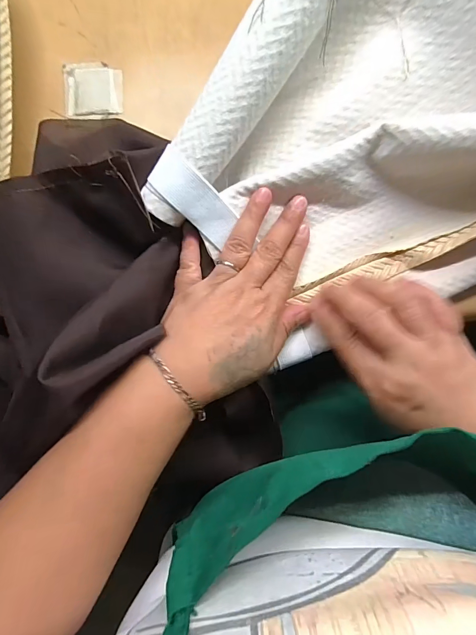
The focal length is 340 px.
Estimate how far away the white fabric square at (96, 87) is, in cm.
26.4
